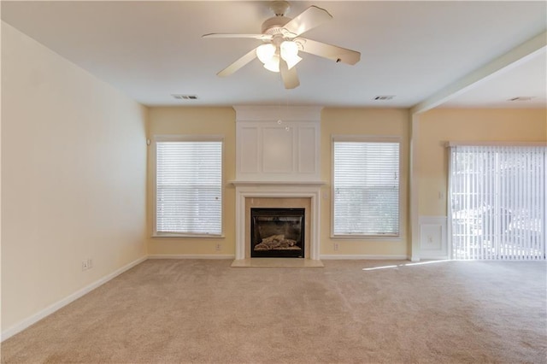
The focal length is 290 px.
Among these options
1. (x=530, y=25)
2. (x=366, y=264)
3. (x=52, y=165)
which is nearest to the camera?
(x=530, y=25)

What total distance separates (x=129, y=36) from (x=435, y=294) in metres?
4.14

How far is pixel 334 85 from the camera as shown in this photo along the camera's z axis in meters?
3.75

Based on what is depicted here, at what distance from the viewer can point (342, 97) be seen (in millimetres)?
4328

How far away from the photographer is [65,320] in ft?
8.78

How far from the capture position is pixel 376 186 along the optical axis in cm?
498

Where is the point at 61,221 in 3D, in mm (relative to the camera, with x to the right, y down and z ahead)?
(-2177, 407, 2959)

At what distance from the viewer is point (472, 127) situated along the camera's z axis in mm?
4953

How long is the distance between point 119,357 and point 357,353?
1778mm

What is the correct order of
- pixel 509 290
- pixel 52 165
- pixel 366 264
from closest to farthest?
pixel 52 165 < pixel 509 290 < pixel 366 264

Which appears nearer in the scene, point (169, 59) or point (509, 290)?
point (169, 59)

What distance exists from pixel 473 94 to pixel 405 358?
3696mm

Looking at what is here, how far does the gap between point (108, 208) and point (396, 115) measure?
4692 millimetres

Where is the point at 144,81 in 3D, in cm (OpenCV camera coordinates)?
(-163, -127, 364)

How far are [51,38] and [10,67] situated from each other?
1.39 ft

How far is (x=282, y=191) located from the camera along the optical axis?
192 inches

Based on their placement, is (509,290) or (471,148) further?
(471,148)

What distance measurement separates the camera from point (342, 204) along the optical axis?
4988 millimetres

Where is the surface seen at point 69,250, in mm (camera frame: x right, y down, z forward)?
(-2177, 735, 3082)

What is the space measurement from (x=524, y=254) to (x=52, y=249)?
674 centimetres

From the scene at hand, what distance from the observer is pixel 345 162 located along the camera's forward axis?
4.99m

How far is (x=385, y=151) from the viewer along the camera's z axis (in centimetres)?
499

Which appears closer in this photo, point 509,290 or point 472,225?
point 509,290
